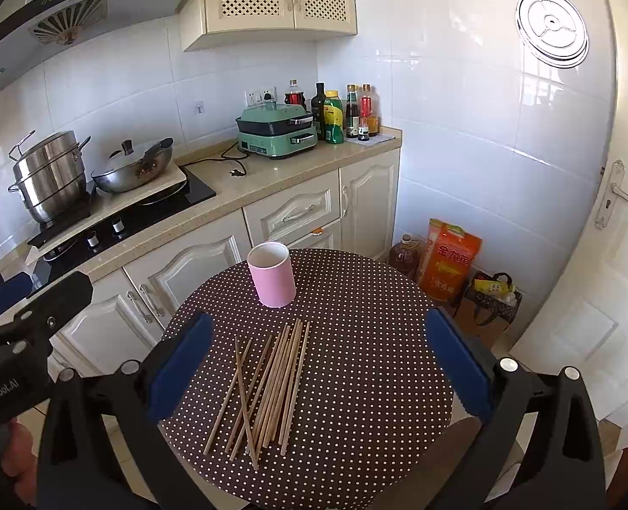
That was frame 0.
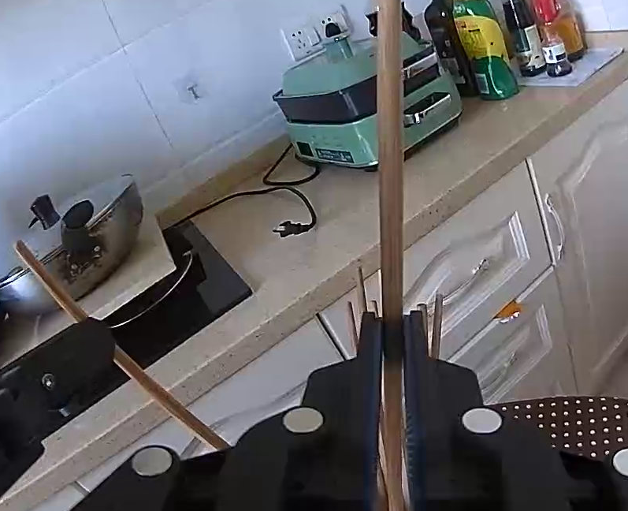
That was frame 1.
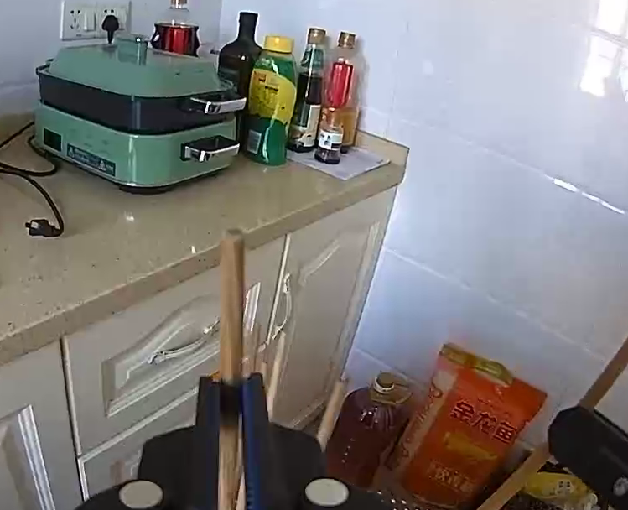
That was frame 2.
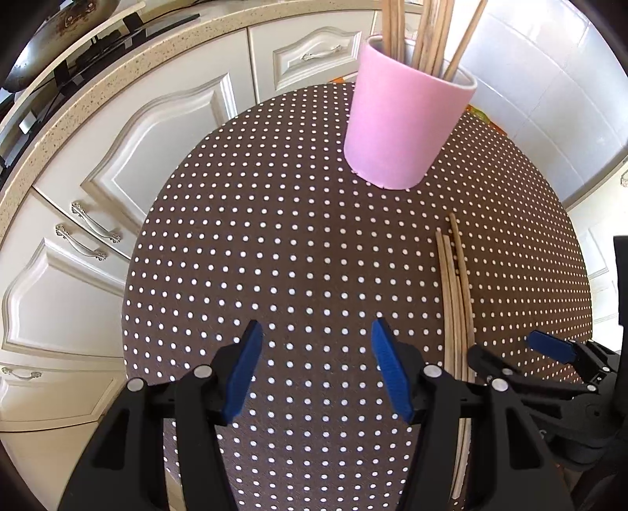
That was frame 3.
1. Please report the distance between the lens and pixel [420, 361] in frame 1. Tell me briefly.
Around 3.9 in.
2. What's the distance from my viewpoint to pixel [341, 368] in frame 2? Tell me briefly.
54.7 in from the camera.
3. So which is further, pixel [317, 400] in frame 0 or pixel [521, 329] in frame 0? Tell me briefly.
Pixel [521, 329] in frame 0, I'd say.
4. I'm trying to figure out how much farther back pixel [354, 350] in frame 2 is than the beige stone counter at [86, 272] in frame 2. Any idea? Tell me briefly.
Pixel [354, 350] in frame 2 is farther by 31.7 in.
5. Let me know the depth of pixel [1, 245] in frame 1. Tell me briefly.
It's about 36.1 in away.
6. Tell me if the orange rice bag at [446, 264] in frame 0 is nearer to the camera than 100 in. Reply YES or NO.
YES
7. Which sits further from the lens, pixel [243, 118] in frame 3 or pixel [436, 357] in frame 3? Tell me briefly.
Pixel [243, 118] in frame 3, it's more distant.
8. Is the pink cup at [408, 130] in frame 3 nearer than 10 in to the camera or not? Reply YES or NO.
YES
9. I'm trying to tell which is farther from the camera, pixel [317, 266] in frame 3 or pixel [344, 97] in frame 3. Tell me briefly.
I'd go with pixel [344, 97] in frame 3.
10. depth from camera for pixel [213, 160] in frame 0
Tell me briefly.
Pixel [213, 160] in frame 0 sits about 42.4 in away.
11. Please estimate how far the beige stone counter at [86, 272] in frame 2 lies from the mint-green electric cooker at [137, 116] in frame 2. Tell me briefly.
Looks like 9.8 in.
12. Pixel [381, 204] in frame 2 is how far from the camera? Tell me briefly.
The depth is 44.9 in.
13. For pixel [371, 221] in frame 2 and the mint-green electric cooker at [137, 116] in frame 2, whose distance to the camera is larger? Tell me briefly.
The more distant is pixel [371, 221] in frame 2.
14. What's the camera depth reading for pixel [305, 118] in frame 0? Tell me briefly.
Maybe 36.4 in.
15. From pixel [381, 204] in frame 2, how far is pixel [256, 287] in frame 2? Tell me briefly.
Around 16.9 in.
